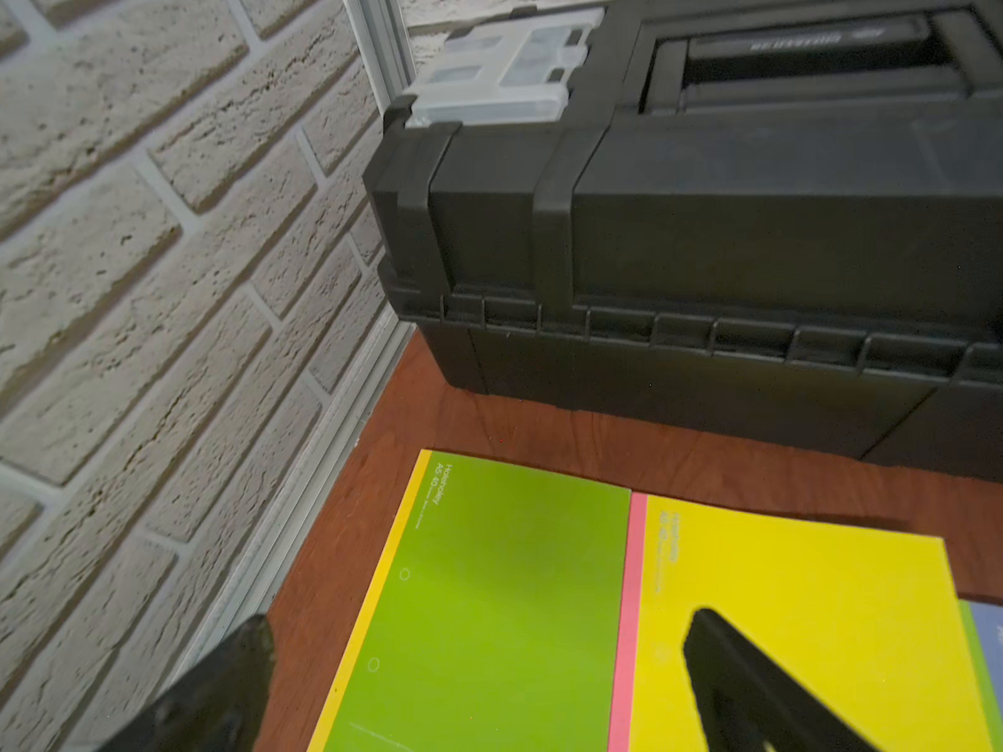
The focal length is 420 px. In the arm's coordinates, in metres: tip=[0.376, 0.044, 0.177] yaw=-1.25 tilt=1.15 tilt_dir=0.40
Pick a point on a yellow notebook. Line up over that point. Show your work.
Yellow notebook: pixel (840, 599)
Spot straight below the gripper: (544, 688)
Offset right in the image ≈ 0.155 m
Offset up in the image ≈ 0.033 m
Image right, in the arm's axes = (cos(yaw), sin(yaw)) = (cos(-1.25), sin(-1.25)) = (0.315, -0.949)
Image up, in the arm's axes = (-sin(yaw), cos(yaw)) = (0.949, 0.315)
Move = offset right × image right + offset up × image up = 0.155 × (0.315, -0.949) + 0.033 × (0.949, 0.315) = (0.080, -0.137) m
Target = tip + move = (0.376, 0.044) + (0.080, -0.137) = (0.456, -0.093) m
Length of the move = √(0.080² + (-0.137)²) = 0.159 m
Lined up to begin with (within 0.02 m)? 0.159 ≥ 0.02, so no
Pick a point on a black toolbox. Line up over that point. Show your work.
Black toolbox: pixel (785, 244)
Spot straight below the gripper: (544, 688)
Offset right in the image ≈ 0.118 m
Offset up in the image ≈ 0.123 m
Image right, in the arm's axes = (cos(yaw), sin(yaw)) = (cos(-1.25), sin(-1.25)) = (0.315, -0.949)
Image up, in the arm's axes = (-sin(yaw), cos(yaw)) = (0.949, 0.315)
Move = offset right × image right + offset up × image up = 0.118 × (0.315, -0.949) + 0.123 × (0.949, 0.315) = (0.154, -0.073) m
Target = tip + move = (0.376, 0.044) + (0.154, -0.073) = (0.530, -0.029) m
Length of the move = √(0.154² + (-0.073)²) = 0.170 m
Lined up to begin with (within 0.02 m)? 0.170 ≥ 0.02, so no
